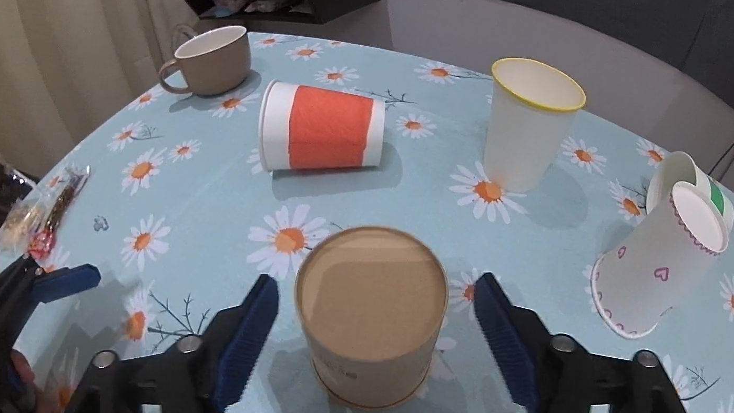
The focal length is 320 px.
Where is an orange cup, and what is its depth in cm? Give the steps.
Pixel: (320, 128)
Opposite edges: (259, 125), (383, 134)
Size in the image = √((383 - 259)² + (134 - 125)²) = 124 px
True size ≈ 9.1 cm
Depth = focal length · true size / size in the image = 320 · 9.1 / 124 = 23.5 cm
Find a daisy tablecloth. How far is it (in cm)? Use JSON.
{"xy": [426, 141], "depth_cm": 29.1}
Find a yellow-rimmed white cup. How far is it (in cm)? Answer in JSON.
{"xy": [528, 122], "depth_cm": 19.3}
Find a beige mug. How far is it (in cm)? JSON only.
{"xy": [213, 62], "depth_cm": 32.6}
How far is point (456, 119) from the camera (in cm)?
31.5
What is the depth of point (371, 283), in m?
0.10
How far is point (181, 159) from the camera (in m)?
0.29
